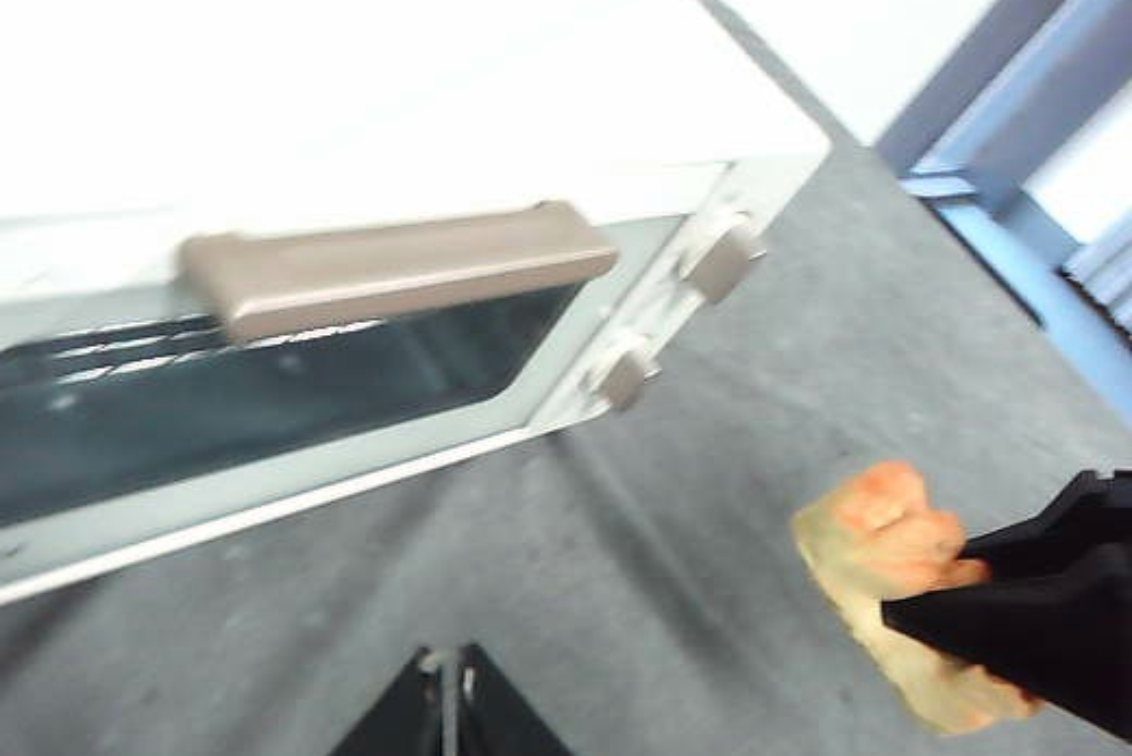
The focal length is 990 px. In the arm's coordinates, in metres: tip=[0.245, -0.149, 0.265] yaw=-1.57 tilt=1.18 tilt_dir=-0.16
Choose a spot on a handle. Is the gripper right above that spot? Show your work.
Handle: at (268, 286)
Going straight down, the gripper lands: below the picture
Error right in the picture ≈ -0.031 m
Error up in the picture ≈ 0.114 m
Picture right, in the arm's axes = (cos(yaw), sin(yaw)) = (cos(-1.57), sin(-1.57)) = (0.001, -1.000)
Picture up, in the arm's axes = (-sin(yaw), cos(yaw)) = (1.000, 0.001)
Move = error right * picture right + error up * picture up = -0.031 * (0.001, -1.000) + 0.114 * (1.000, 0.001) = (0.114, 0.031) m
Target = tip + move = (0.245, -0.149) + (0.114, 0.031) = (0.359, -0.118) m
Distance to move = sqrt(0.114^2 + 0.031^2) = 0.118 m
Lined up (within 0.02 m)? 0.118 >= 0.02, so no
